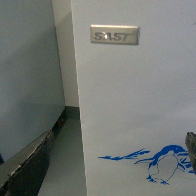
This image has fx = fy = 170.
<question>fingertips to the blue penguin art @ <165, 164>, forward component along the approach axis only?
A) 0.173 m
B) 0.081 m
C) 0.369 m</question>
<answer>A</answer>
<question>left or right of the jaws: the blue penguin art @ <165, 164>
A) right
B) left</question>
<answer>A</answer>
